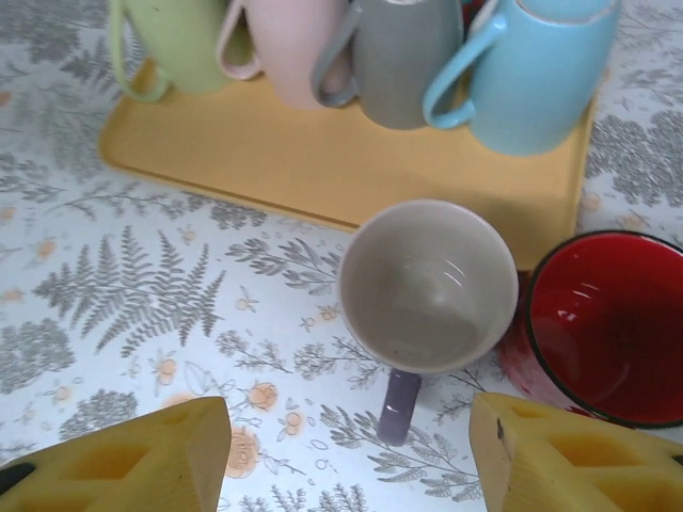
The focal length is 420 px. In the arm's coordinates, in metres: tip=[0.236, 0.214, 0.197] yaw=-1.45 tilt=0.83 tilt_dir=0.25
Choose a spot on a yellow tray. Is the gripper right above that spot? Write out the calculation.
Yellow tray: at (267, 149)
Spot straight below the gripper: (382, 418)
Offset right in the image: about -0.088 m
Offset up in the image: about 0.206 m
Image right, in the arm's axes = (cos(yaw), sin(yaw)) = (cos(-1.45), sin(-1.45)) = (0.121, -0.993)
Image up, in the arm's axes = (-sin(yaw), cos(yaw)) = (0.993, 0.121)
Move = offset right * image right + offset up * image up = -0.088 * (0.121, -0.993) + 0.206 * (0.993, 0.121) = (0.194, 0.112) m
Target = tip + move = (0.236, 0.214) + (0.194, 0.112) = (0.430, 0.326) m
Length of the move = sqrt(0.194^2 + 0.112^2) = 0.224 m
Lined up (within 0.02 m)? 0.224 >= 0.02, so no
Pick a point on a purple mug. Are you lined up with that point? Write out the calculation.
Purple mug: at (427, 283)
Spot straight below the gripper: (382, 418)
Offset right in the image: about 0.029 m
Offset up in the image: about 0.082 m
Image right, in the arm's axes = (cos(yaw), sin(yaw)) = (cos(-1.45), sin(-1.45)) = (0.121, -0.993)
Image up, in the arm's axes = (-sin(yaw), cos(yaw)) = (0.993, 0.121)
Move = offset right * image right + offset up * image up = 0.029 * (0.121, -0.993) + 0.082 * (0.993, 0.121) = (0.085, -0.019) m
Target = tip + move = (0.236, 0.214) + (0.085, -0.019) = (0.321, 0.195) m
Length of the move = sqrt(0.085^2 + (-0.019)^2) = 0.087 m
Lined up (within 0.02 m)? 0.087 >= 0.02, so no
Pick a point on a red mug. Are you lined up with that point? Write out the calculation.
Red mug: at (608, 320)
Spot straight below the gripper: (382, 418)
Offset right in the image: about 0.135 m
Offset up in the image: about 0.052 m
Image right, in the arm's axes = (cos(yaw), sin(yaw)) = (cos(-1.45), sin(-1.45)) = (0.121, -0.993)
Image up, in the arm's axes = (-sin(yaw), cos(yaw)) = (0.993, 0.121)
Move = offset right * image right + offset up * image up = 0.135 * (0.121, -0.993) + 0.052 * (0.993, 0.121) = (0.068, -0.128) m
Target = tip + move = (0.236, 0.214) + (0.068, -0.128) = (0.304, 0.086) m
Length of the move = sqrt(0.068^2 + (-0.128)^2) = 0.145 m
Lined up (within 0.02 m)? 0.145 >= 0.02, so no
